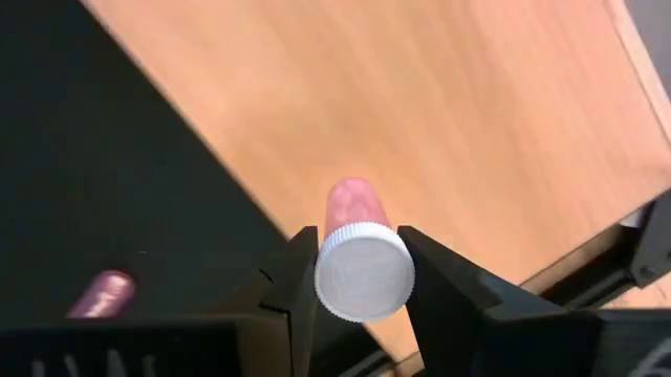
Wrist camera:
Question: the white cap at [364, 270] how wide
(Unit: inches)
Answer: ~1.0 inches

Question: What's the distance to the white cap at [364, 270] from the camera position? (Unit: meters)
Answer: ~0.082 meters

